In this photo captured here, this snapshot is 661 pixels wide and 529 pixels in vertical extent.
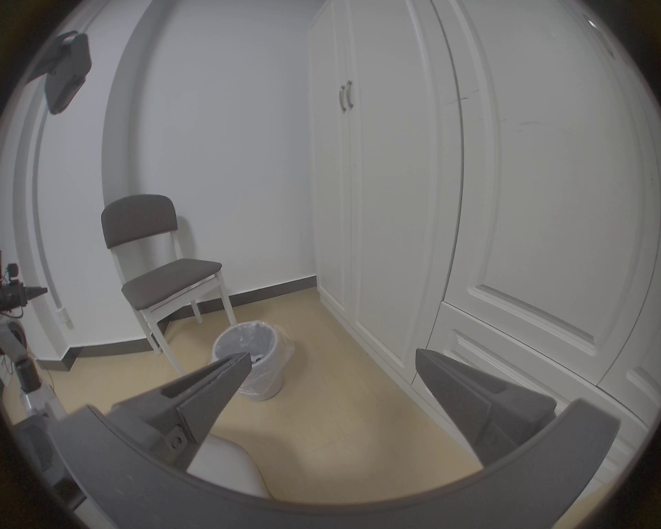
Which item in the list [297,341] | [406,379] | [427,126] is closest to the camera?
[427,126]

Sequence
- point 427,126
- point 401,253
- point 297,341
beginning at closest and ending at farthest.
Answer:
point 427,126
point 401,253
point 297,341

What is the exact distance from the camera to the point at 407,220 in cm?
43.3

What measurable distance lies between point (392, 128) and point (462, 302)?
18.27 inches

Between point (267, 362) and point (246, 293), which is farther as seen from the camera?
point (246, 293)

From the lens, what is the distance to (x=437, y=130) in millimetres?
288

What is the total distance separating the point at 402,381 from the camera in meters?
0.57

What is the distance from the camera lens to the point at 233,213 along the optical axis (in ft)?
3.21

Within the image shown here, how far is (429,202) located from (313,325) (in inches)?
33.58

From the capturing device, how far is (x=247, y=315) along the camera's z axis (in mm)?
1063

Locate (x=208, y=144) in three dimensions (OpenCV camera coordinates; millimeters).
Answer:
(-695, -689, 770)

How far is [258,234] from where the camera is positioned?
42.94 inches

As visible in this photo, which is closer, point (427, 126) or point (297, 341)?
point (427, 126)

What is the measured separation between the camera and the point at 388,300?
0.57m

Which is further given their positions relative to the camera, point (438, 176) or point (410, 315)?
point (410, 315)

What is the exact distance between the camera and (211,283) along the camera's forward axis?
66.1 cm

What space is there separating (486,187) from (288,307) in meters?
1.16

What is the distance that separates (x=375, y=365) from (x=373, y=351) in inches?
2.69

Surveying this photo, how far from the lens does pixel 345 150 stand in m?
0.59

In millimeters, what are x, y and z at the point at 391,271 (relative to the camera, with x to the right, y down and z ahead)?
(187, 18, 531)

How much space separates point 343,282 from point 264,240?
2.036 feet

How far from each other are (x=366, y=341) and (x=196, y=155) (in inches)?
51.89

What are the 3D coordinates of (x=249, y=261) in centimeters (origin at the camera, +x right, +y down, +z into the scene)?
(-53.1, -2.6, 111.8)
